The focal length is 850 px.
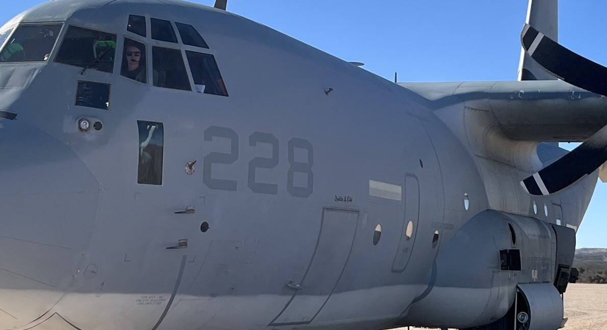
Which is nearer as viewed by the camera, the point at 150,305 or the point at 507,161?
the point at 150,305

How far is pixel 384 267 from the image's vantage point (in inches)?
404

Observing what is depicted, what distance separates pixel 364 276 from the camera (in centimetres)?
995

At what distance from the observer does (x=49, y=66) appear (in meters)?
7.65

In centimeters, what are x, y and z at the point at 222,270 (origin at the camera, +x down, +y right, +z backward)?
(99, -77, -807)

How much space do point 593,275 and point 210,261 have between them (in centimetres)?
5980

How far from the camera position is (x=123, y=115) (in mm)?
7541

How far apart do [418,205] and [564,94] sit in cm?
374

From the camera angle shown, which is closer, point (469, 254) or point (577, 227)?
point (469, 254)

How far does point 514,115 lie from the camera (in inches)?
528

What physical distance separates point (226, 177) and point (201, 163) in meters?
0.31

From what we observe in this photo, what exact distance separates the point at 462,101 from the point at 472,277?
2961mm

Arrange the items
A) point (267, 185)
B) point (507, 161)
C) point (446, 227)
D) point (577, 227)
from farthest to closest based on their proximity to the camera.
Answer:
1. point (577, 227)
2. point (507, 161)
3. point (446, 227)
4. point (267, 185)

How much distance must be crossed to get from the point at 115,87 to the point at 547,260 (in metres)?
9.03

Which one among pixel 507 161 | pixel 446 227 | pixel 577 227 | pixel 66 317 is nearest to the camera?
pixel 66 317

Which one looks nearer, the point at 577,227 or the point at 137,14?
the point at 137,14

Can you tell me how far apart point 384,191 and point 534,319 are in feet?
13.9

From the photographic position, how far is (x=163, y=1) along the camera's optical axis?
28.8 ft

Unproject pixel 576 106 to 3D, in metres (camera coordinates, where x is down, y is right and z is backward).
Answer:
(-0.89, 4.17, -12.97)

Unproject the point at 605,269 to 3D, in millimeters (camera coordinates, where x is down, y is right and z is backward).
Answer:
(9076, 26143, -73523)

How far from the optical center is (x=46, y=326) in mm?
7201

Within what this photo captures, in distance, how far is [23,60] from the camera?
25.7 feet

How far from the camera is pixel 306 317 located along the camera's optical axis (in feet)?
30.7
